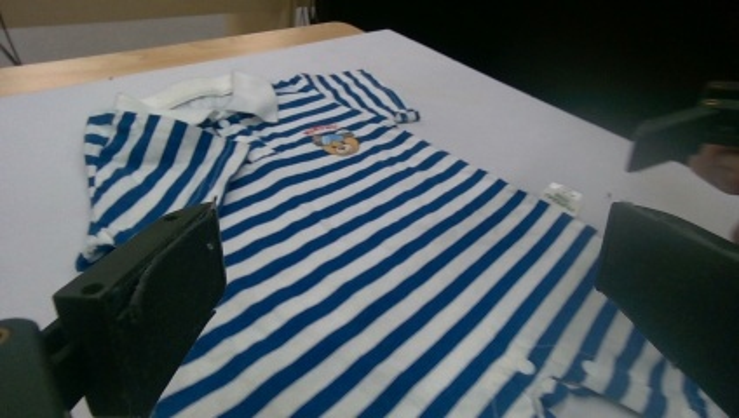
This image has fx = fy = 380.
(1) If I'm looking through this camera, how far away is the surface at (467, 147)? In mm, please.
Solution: ~360 mm
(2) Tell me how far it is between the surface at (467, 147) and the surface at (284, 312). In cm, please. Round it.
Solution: ~24 cm
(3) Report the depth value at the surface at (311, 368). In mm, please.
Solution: ~177 mm
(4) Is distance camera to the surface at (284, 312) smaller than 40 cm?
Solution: yep
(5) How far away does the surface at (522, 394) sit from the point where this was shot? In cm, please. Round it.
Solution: ~18 cm
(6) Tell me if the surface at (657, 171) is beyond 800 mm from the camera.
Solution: nope
